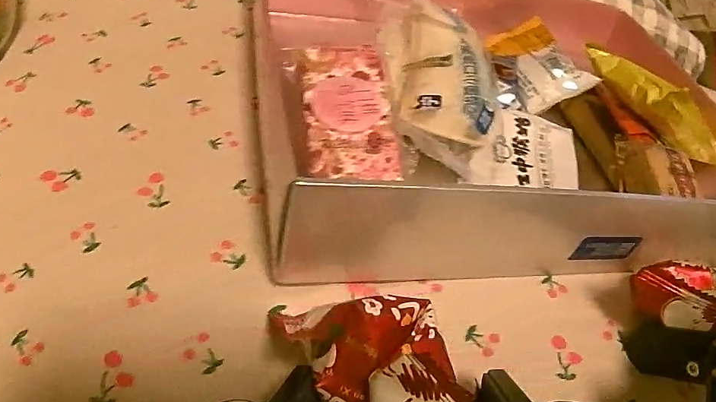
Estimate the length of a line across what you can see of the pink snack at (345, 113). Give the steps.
Actual size ~ 3.3 cm
Opposite edges: (305, 118), (390, 109)
Size in the image = sqrt((390 - 305)**2 + (118 - 109)**2) = 85 px
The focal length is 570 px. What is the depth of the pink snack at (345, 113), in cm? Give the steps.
Distance = focal length * actual size / size in the image = 570 * 3.3 / 85 = 22.1 cm
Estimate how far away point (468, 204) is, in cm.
17.7
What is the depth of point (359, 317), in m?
0.149
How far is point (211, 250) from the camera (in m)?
0.195
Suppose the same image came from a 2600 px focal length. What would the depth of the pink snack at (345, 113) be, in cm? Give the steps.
Distance = focal length * actual size / size in the image = 2600 * 3.3 / 85 = 100.9 cm
